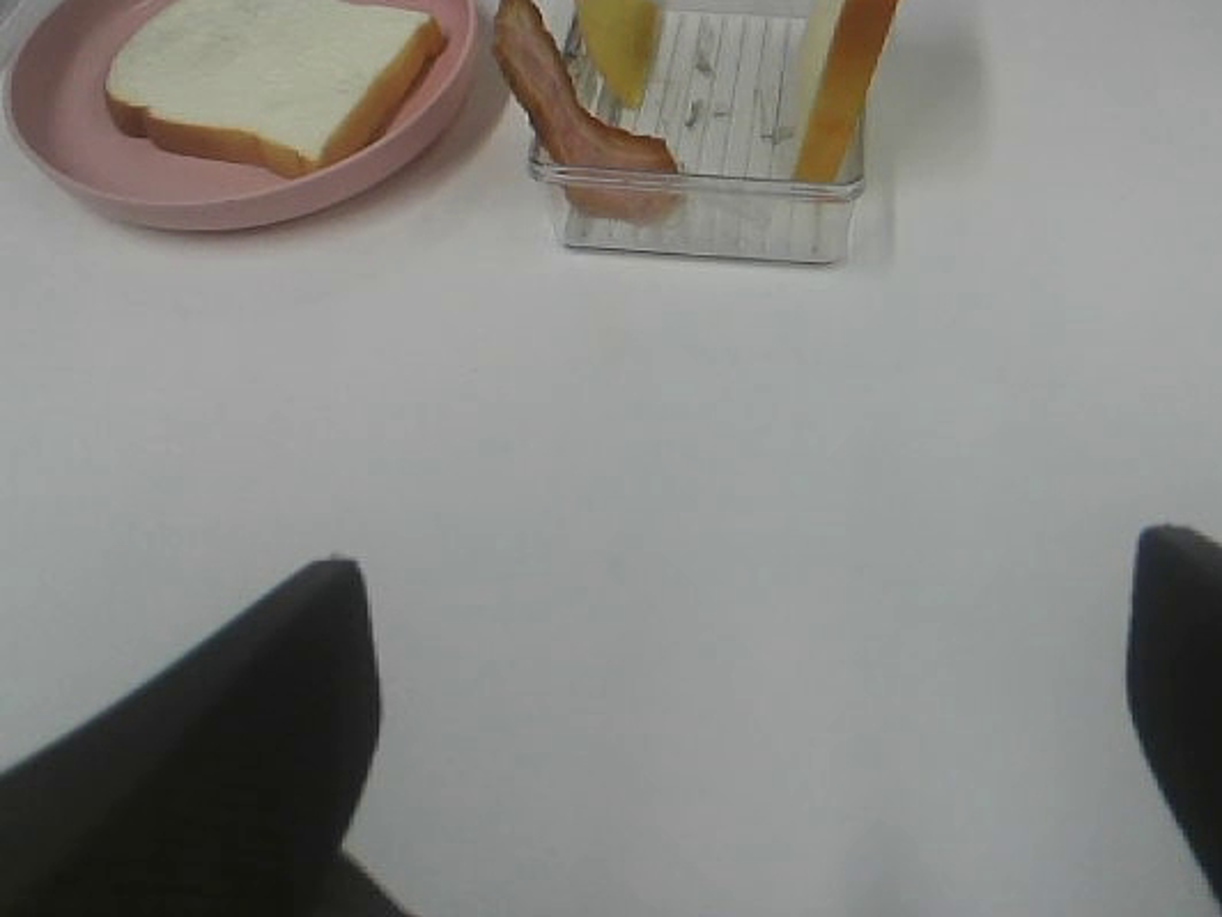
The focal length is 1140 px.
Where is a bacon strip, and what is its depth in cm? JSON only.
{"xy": [575, 136], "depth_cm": 45.9}
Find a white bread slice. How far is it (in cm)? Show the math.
Location: (283, 79)
Edges: (115, 55), (401, 101)
Span in pixels = √((401 - 115)² + (101 - 55)²) = 290 px
True span ≈ 13.2 cm
Distance = focal length · true span / span in pixels = 1140 · 13.2 / 290 = 51.9 cm
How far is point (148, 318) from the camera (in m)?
0.461
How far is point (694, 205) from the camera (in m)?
0.458
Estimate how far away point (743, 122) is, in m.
0.538
